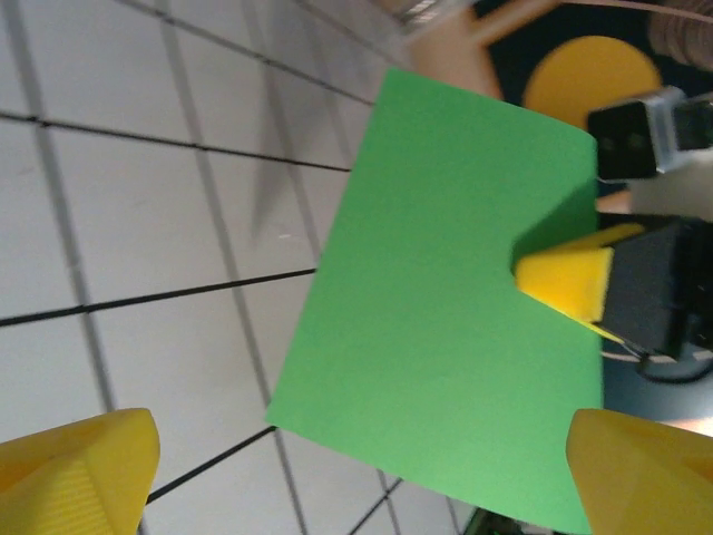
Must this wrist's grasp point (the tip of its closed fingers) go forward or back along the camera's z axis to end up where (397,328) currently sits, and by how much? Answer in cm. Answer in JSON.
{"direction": "forward", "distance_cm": 11.5}

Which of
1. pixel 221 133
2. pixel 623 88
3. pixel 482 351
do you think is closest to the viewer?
pixel 482 351

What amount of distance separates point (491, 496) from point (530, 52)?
0.720m

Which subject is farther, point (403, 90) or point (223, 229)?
point (223, 229)

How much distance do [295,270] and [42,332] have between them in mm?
186

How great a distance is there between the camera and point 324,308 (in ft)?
0.691

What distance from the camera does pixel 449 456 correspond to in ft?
0.663

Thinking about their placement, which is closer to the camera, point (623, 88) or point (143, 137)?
point (143, 137)

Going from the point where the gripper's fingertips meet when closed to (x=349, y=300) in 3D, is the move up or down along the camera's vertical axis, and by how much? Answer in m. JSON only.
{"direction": "up", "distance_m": 0.020}

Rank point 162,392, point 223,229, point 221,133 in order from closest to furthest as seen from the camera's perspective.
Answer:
point 162,392, point 223,229, point 221,133

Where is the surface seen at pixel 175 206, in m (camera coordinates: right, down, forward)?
(-0.114, -0.040, 0.280)

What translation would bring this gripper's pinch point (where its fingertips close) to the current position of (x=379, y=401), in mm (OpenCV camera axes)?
(10, 27, 110)

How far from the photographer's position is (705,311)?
7.98 inches

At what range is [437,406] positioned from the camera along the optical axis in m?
0.204

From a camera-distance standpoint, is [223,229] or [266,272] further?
[266,272]

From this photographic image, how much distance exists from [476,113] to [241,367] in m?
0.207

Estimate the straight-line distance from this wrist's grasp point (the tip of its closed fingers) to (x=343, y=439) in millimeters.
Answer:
117

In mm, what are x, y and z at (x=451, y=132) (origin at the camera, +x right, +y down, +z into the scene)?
(47, -67, 213)

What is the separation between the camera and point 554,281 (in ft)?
0.649

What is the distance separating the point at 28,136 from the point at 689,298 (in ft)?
1.086

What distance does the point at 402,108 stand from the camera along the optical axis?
0.214 metres

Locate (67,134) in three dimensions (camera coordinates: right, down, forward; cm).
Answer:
(-15.5, -7.3, 23.6)

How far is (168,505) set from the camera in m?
0.226

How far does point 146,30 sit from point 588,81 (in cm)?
64.1

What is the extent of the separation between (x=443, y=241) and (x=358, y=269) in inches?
1.70

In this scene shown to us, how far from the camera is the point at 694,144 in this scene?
0.213m

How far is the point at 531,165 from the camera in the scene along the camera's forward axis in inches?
8.29
